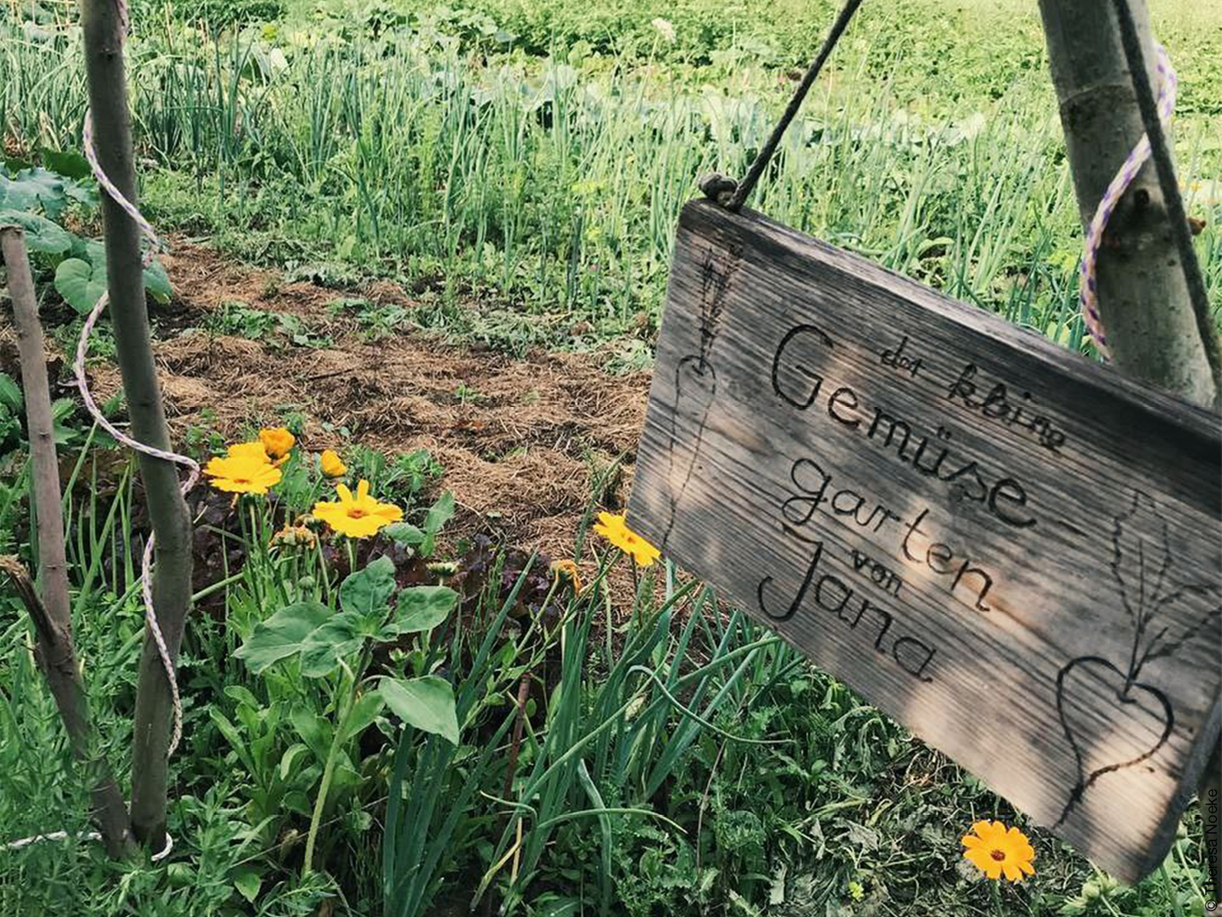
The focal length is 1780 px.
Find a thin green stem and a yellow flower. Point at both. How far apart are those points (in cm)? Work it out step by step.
Thin green stem: pixel (333, 755), depth ≈ 119.4 cm
Yellow flower: pixel (357, 513), depth ≈ 131.0 cm
Difference across the image ≈ 16.0 cm
Depth difference = 131.0 − 119.4 = 11.6 cm
Total distance = √(difference across the image² + depth difference²) = √(16.0² + 11.6²) = 19.8 cm
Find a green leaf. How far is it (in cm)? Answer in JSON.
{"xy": [283, 635], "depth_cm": 116.3}
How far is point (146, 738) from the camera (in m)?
1.181
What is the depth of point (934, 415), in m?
0.943
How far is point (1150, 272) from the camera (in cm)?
91.4
